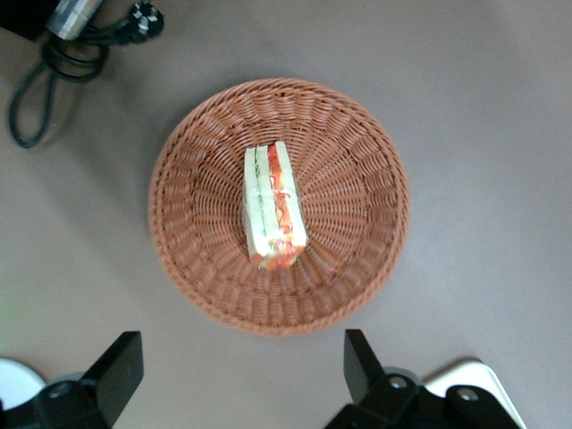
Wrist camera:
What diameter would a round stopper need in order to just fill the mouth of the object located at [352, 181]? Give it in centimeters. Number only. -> 27.4
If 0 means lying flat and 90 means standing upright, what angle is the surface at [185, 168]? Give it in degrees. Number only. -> 65
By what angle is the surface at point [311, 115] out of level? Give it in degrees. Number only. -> 60
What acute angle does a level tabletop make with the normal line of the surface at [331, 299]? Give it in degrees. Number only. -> 35
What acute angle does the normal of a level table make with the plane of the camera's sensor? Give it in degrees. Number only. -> 80
